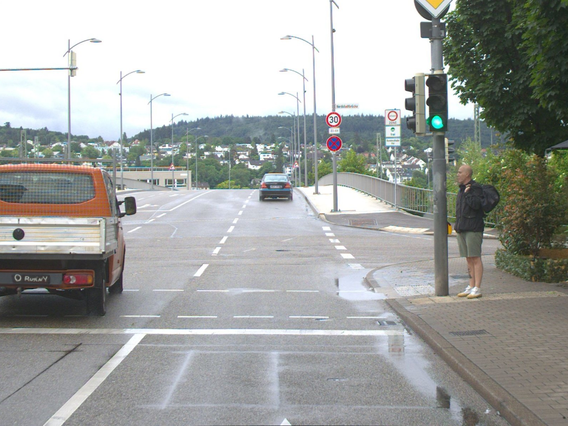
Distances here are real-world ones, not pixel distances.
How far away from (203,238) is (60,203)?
18.6 metres

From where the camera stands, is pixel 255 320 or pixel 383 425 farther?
pixel 255 320

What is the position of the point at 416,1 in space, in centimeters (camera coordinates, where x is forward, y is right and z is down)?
(1710, 186, -295)

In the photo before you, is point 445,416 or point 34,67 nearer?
point 445,416

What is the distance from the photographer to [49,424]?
8.22 meters

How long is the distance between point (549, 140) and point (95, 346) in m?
12.2

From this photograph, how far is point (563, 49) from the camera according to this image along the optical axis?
56.3 feet

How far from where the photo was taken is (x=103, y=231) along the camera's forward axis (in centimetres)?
1391

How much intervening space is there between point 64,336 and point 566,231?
38.8 feet

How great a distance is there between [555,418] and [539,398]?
746mm

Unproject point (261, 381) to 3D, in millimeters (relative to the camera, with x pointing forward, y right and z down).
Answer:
(10072, -188, 1384)

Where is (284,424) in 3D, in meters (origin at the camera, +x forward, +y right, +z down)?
(8.30, 0.01, 1.43)

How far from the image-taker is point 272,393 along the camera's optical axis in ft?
31.0

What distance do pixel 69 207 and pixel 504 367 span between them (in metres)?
7.60

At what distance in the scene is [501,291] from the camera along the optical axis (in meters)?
17.8

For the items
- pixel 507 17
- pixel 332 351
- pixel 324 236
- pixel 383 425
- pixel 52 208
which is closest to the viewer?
pixel 383 425

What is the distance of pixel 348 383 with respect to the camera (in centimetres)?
1001

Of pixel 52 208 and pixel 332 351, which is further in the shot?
pixel 52 208

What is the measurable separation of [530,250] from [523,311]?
6.05 meters

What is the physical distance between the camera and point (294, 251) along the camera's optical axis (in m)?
29.5

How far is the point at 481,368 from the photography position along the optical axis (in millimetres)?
10345

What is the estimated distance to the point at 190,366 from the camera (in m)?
11.1

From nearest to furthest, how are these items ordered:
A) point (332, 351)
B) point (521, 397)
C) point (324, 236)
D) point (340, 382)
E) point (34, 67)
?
point (521, 397), point (340, 382), point (332, 351), point (324, 236), point (34, 67)
